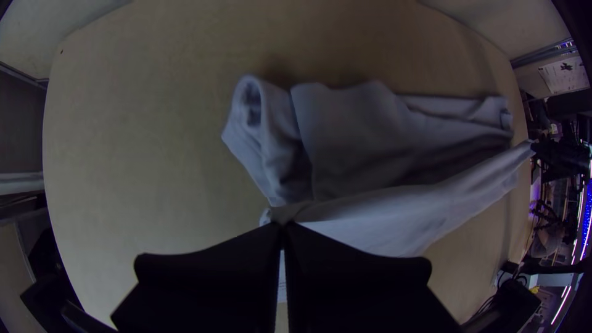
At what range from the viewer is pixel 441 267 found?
0.24 meters

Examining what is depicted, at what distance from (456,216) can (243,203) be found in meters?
0.30

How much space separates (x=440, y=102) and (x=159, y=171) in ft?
1.20

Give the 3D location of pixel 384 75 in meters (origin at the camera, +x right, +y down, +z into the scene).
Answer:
(0.127, -0.117, 0.226)

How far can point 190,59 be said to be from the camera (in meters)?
0.19

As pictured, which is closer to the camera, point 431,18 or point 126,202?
point 126,202

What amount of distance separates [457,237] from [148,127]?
18.00 inches

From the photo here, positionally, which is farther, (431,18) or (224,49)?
(431,18)

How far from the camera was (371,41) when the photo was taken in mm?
225

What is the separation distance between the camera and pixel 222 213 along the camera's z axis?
19.8 centimetres

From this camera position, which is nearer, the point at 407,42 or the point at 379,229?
the point at 379,229

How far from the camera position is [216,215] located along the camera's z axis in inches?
7.74

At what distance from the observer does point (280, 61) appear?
207 mm

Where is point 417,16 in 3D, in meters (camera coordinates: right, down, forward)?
(0.235, -0.268, 0.243)

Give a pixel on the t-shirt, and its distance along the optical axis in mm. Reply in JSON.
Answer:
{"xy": [370, 136], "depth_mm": 200}

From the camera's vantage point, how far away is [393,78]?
8.98 inches

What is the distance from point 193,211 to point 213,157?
0.06 m

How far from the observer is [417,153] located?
0.21 metres
